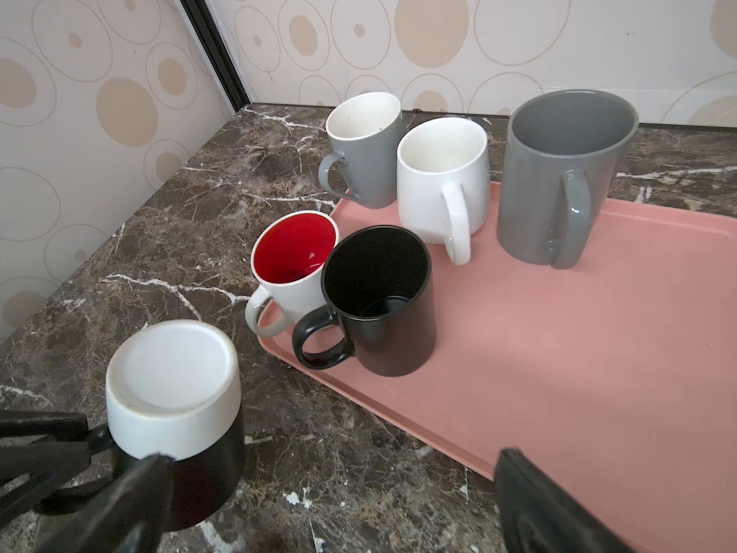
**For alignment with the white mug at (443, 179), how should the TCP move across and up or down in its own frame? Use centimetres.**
Right 10.1 centimetres; up 2.7 centimetres.

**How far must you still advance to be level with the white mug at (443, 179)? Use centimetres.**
Around 23.5 centimetres.

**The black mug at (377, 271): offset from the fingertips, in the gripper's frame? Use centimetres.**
Right 4.3 centimetres; down 4.2 centimetres; forward 20.6 centimetres.

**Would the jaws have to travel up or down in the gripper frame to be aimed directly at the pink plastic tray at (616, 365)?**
Down.

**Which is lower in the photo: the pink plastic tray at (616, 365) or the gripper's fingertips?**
The gripper's fingertips.

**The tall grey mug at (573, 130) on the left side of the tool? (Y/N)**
N.

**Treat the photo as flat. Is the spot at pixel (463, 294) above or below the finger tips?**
Above.

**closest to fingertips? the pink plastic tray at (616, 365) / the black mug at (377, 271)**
The black mug.

